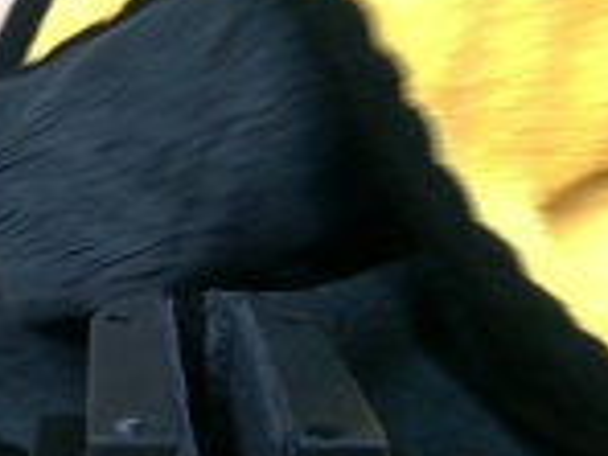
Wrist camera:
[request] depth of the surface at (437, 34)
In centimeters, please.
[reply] Around 12.6 cm.
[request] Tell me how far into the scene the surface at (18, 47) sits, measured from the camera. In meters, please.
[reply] Estimated at 0.216 m.
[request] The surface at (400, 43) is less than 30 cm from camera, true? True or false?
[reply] True
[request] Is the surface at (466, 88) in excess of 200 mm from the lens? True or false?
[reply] False
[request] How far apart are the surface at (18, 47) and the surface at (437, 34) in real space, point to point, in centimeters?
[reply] Just about 12.7 cm.
